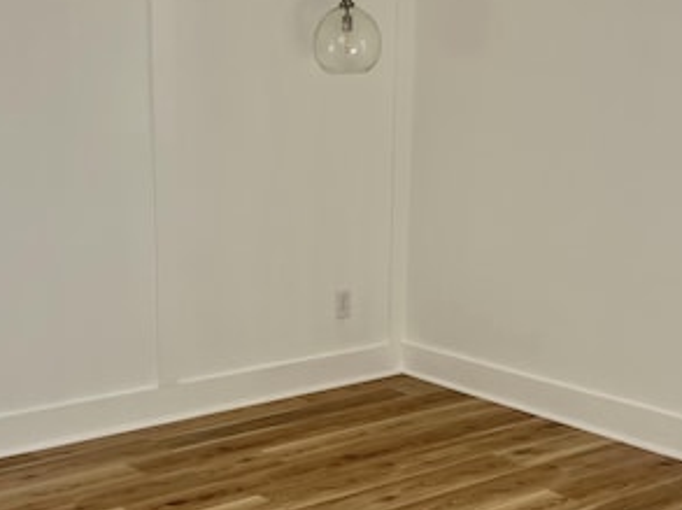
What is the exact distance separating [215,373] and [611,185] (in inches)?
70.8

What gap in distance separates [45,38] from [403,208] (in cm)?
193

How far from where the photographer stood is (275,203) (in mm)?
4721

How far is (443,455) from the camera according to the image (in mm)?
4142

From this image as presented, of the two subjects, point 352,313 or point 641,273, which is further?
point 352,313

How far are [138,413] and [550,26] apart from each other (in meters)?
2.30

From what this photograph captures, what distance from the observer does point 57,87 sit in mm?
4010

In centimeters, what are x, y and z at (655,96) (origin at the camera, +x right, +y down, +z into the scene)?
(116, -59, 414)

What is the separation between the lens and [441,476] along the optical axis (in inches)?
154

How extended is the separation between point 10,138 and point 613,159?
7.56 ft

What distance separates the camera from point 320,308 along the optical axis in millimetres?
4949

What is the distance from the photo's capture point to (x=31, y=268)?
4.04 metres

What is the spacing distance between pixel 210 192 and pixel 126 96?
1.80 ft

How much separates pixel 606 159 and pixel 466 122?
76 centimetres

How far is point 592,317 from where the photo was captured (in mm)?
4447

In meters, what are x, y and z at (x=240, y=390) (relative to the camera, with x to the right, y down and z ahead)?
(-0.44, 0.59, 4.70)

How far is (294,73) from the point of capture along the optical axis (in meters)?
4.71

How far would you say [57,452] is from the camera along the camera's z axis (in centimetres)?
407

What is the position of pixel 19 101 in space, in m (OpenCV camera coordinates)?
(-1.18, -0.56, 3.93)

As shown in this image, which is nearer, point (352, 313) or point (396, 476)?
point (396, 476)

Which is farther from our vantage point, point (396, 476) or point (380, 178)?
point (380, 178)
